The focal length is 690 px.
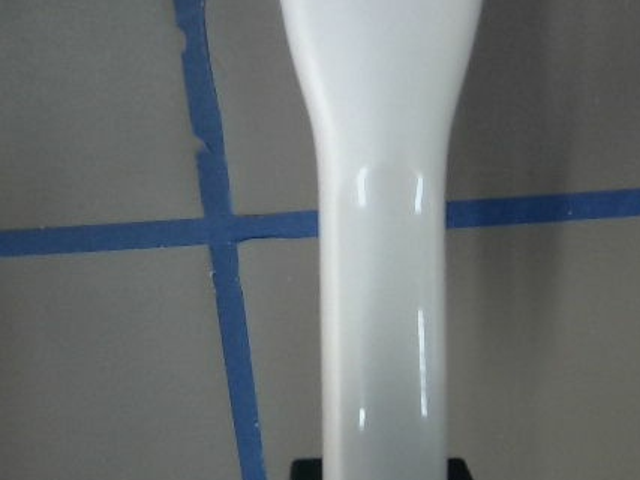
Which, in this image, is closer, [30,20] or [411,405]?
[411,405]

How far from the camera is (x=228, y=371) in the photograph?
261mm

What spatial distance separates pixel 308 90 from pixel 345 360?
48mm

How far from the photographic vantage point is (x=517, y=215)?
0.769 ft

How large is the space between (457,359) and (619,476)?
8.9cm

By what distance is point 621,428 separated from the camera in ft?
0.88

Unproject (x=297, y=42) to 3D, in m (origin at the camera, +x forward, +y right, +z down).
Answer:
(0.119, -0.004, -0.034)

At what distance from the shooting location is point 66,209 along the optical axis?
0.24 meters

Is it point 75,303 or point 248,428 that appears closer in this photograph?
point 75,303

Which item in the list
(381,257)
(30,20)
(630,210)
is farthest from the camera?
(630,210)

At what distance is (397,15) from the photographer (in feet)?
0.38

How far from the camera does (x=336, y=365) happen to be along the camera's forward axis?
0.12 meters

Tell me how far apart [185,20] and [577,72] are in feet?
0.40

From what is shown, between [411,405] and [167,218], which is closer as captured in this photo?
[411,405]

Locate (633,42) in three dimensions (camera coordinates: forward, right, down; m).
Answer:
(0.213, 0.097, -0.061)

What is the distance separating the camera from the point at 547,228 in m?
0.24

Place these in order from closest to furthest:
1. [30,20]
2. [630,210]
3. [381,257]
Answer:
[381,257] < [30,20] < [630,210]

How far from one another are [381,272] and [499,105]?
0.12m

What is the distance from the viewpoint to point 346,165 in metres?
0.12

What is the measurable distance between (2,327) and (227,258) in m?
0.09

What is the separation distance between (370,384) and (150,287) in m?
0.14

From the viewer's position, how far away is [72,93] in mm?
221

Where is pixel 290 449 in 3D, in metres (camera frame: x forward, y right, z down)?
(0.275, -0.012, 0.083)
